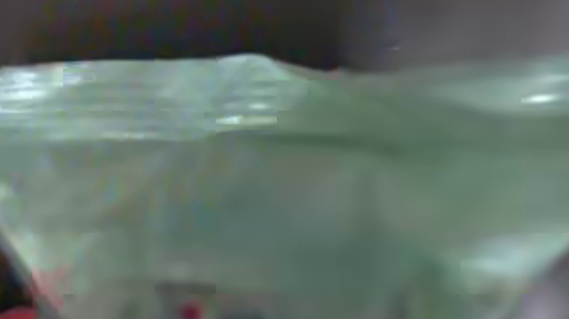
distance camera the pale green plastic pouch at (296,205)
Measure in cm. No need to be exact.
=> 9 centimeters
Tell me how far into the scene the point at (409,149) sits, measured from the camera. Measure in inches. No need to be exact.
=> 4 inches
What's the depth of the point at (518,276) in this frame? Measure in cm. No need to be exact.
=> 10 centimeters
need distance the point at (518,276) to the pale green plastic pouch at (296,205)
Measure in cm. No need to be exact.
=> 4 centimeters
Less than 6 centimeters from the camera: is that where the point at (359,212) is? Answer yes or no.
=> no
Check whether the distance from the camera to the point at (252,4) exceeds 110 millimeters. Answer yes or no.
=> no
